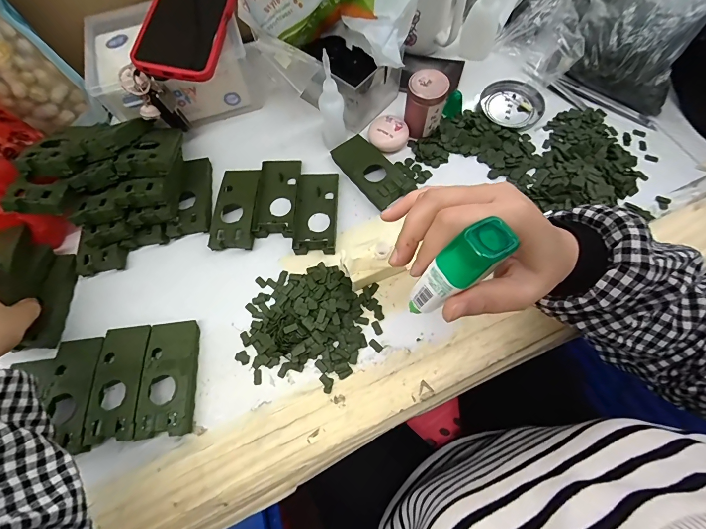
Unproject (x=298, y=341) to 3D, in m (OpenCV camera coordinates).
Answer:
(-0.054, 0.076, 0.320)

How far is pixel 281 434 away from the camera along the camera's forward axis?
0.299 meters

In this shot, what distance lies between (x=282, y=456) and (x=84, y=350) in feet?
0.743

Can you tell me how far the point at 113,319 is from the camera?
0.344 metres

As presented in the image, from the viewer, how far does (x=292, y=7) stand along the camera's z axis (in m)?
0.354

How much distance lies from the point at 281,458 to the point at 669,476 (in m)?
0.272

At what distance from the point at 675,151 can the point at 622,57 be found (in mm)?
129

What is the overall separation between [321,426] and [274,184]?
0.888ft

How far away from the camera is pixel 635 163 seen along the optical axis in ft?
1.272

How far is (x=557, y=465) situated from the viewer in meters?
0.228

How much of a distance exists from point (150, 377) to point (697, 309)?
18.51 inches

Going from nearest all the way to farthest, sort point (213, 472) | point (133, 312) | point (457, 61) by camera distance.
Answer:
1. point (213, 472)
2. point (133, 312)
3. point (457, 61)

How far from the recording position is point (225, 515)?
28.3 cm

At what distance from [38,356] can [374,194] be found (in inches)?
15.57

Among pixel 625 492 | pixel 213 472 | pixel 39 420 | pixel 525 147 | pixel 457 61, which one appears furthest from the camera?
pixel 457 61

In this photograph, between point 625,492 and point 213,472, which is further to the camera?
point 213,472

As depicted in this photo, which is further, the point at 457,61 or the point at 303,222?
the point at 457,61

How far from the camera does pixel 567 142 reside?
1.305 feet

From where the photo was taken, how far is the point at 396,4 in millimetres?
322

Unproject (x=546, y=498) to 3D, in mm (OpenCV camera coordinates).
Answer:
(121, 146, 203)

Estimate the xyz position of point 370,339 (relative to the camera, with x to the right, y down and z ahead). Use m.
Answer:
(0.017, 0.076, 0.330)

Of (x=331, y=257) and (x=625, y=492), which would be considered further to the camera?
(x=331, y=257)

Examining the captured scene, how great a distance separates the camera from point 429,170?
1.310 ft
